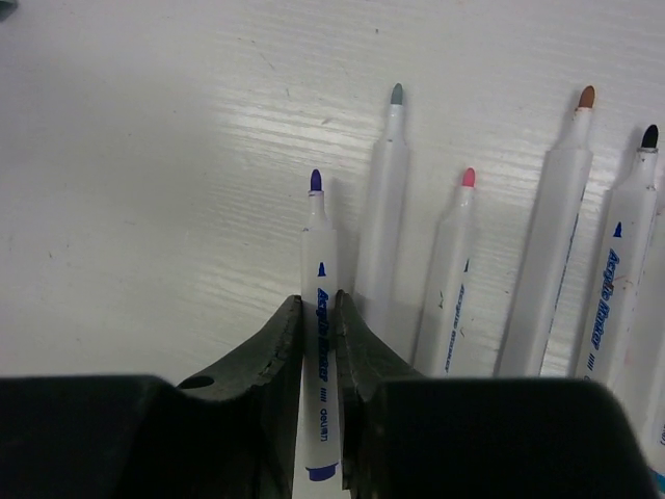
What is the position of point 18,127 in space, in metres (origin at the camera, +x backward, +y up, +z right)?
(-0.175, 0.054, -0.136)

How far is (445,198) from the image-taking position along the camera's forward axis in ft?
0.47

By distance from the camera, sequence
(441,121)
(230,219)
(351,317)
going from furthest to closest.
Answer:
1. (230,219)
2. (441,121)
3. (351,317)

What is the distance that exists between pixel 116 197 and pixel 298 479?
14.0 cm

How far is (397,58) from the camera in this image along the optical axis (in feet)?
0.46

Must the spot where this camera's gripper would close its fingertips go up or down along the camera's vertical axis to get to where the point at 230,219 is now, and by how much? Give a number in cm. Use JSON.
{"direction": "up", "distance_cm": 3.2}

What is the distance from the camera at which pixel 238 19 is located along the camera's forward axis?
5.90 inches

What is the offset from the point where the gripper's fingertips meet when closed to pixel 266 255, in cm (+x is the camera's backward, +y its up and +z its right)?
(-1.0, 1.8, -2.1)

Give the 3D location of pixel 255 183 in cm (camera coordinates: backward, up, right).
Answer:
(-15.7, 2.6, -3.0)

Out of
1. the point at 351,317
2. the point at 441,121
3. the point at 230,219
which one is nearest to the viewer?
the point at 351,317

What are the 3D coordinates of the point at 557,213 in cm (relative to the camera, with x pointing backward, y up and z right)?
(-13.2, 1.3, 7.2)

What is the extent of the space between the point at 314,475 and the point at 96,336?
113 millimetres

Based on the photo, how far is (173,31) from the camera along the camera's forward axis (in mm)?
156

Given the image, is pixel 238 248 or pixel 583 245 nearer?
pixel 583 245

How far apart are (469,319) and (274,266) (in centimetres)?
7.5

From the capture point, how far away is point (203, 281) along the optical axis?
0.546 feet

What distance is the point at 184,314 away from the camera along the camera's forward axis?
0.17 m

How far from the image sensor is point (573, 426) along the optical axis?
1.24 inches

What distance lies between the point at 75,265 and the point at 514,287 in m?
0.18

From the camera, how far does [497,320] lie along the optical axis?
0.14 metres

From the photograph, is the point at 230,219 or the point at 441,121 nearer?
the point at 441,121

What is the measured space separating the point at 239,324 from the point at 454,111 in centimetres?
11.4

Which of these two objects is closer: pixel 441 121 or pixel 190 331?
pixel 441 121

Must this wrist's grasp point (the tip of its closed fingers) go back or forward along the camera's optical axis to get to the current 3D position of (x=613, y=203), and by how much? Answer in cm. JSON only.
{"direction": "back", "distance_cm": 2.0}

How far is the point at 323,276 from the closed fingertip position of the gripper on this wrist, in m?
0.02

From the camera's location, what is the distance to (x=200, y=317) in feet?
0.55
